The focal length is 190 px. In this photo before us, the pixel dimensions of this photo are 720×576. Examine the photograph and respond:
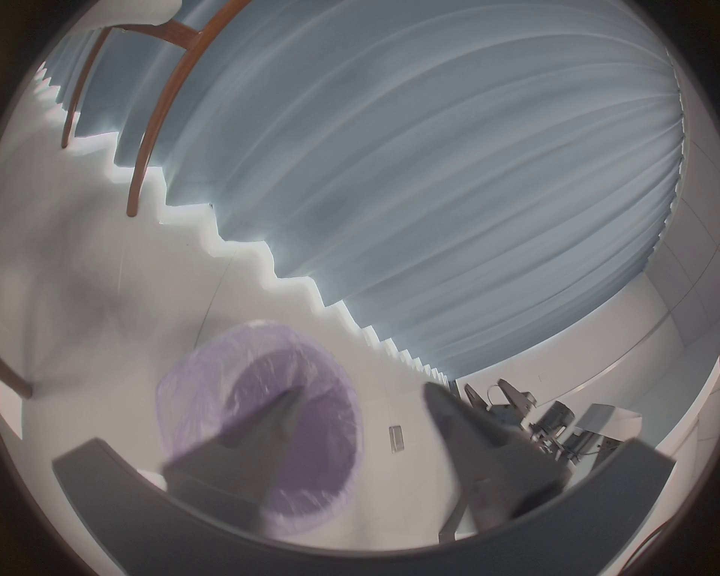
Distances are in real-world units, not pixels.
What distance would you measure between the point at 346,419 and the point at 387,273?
474mm

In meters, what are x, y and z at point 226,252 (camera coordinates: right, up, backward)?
(-0.386, 0.104, -0.486)

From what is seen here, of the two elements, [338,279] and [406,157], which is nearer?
[406,157]

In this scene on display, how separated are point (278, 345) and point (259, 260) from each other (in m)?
0.41

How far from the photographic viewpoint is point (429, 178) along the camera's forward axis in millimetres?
402

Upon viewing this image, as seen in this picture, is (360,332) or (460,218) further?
(360,332)

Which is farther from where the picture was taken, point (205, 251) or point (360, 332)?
point (360, 332)

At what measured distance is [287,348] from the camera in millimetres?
292

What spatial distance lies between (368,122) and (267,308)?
537 mm

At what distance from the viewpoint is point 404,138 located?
37.5 cm

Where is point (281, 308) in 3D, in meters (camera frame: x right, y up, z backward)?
(-0.247, -0.063, -0.584)

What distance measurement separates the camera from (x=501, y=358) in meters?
1.49

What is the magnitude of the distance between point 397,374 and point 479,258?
759mm

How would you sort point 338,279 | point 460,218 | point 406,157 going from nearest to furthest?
point 406,157, point 460,218, point 338,279

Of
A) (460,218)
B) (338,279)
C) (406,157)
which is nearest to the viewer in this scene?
(406,157)

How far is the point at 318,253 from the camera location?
555 millimetres

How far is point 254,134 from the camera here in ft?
1.11

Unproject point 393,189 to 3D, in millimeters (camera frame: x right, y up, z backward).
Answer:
(82, 243, -441)

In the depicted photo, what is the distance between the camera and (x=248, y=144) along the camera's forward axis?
0.35 meters

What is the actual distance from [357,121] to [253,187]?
10.70 inches

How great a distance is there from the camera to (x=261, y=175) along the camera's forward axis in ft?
1.20

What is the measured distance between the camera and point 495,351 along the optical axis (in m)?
1.32

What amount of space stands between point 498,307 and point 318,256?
0.89m
